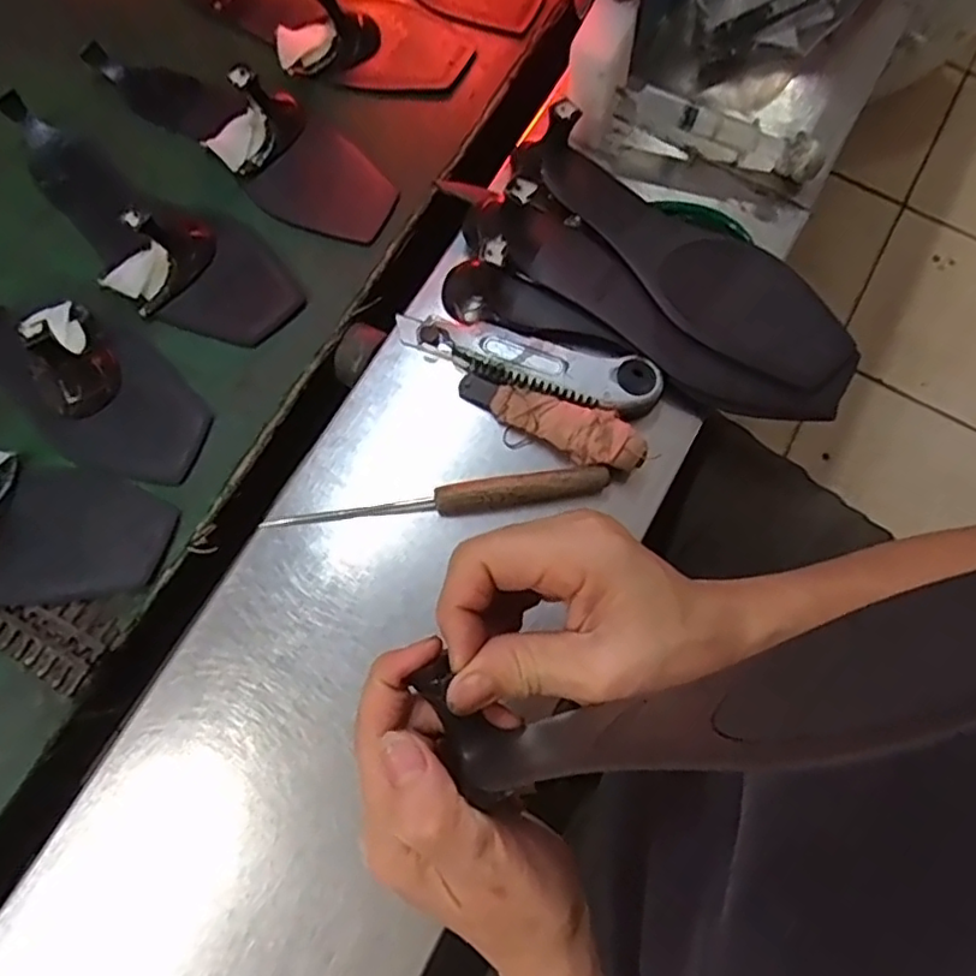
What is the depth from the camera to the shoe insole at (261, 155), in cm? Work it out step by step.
Edge pixels: (93, 42), (361, 243)
True span across the view ≈ 23.1 cm
Span in the image = sqrt((361 - 93)^2 + (243 - 42)^2) = 335 px
Focal length ≈ 710 px
Depth = focal length * true span / span in the image = 710 * 23.1 / 335 = 49.0 cm
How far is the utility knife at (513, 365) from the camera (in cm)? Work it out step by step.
Edge pixels: (398, 337), (661, 392)
True span across the view ≈ 16.2 cm
Span in the image = sqrt((661 - 398)^2 + (392 - 337)^2) = 269 px
Depth = focal length * true span / span in the image = 710 * 16.2 / 269 = 42.8 cm
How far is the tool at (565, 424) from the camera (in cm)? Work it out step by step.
Edge pixels: (460, 395), (647, 446)
True span across the view ≈ 11.3 cm
Span in the image = sqrt((647 - 460)^2 + (446 - 395)^2) = 194 px
Depth = focal length * true span / span in the image = 710 * 11.3 / 194 = 41.4 cm
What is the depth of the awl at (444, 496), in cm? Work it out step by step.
Edge pixels: (262, 528), (611, 476)
True span across the view ≈ 20.1 cm
Span in the image = sqrt((611 - 262)^2 + (528 - 476)^2) = 353 px
Depth = focal length * true span / span in the image = 710 * 20.1 / 353 = 40.4 cm
